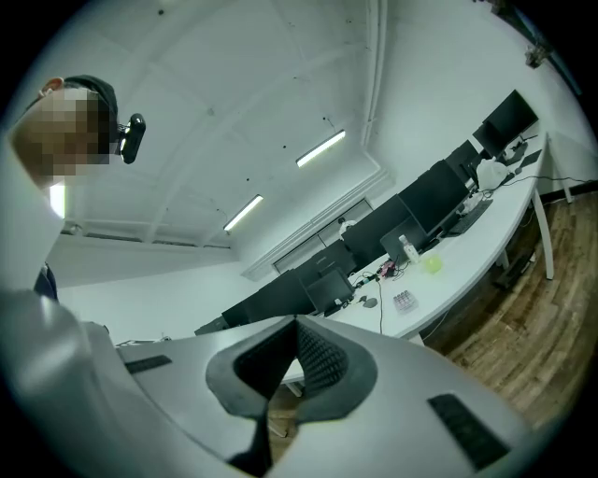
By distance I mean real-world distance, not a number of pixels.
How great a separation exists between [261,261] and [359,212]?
10.092ft

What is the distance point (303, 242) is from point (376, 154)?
3.188 m

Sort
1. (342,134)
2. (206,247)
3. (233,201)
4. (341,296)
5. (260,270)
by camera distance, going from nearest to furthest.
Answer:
(341,296), (342,134), (233,201), (206,247), (260,270)

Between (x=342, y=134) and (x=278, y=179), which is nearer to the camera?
(x=342, y=134)

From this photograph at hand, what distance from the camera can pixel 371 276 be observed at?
1011 mm

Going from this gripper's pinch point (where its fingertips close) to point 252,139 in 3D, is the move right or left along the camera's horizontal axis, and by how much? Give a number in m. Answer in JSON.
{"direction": "left", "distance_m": 0.818}

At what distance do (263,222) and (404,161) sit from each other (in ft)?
12.677

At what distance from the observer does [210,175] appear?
2.227m

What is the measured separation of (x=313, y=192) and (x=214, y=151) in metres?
2.461

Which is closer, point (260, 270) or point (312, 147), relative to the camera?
point (312, 147)

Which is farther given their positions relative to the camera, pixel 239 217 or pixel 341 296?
pixel 239 217

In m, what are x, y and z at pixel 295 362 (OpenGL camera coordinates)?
(-0.019, -0.594, -0.588)

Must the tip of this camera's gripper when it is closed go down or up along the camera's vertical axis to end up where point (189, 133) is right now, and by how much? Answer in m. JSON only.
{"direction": "up", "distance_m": 1.626}

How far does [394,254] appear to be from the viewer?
885 mm

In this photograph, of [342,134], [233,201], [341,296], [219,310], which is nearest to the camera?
[341,296]

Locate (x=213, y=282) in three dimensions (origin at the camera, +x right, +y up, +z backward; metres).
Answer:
(-2.055, -0.892, -3.007)

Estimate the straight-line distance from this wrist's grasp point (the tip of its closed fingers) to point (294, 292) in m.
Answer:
0.810

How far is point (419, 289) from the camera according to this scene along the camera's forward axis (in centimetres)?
52.5

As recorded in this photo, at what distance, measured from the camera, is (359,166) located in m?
3.201

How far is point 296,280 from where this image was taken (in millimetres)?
877

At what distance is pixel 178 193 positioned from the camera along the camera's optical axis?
208.2cm

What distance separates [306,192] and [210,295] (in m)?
3.427

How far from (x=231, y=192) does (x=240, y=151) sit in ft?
3.209

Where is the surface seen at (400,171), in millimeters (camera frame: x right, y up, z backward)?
(2416, 1773, -2718)

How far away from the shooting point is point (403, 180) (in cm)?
283.5

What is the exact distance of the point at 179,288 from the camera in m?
2.178

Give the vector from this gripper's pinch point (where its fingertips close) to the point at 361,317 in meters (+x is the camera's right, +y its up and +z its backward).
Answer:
(0.334, -0.333, -0.557)
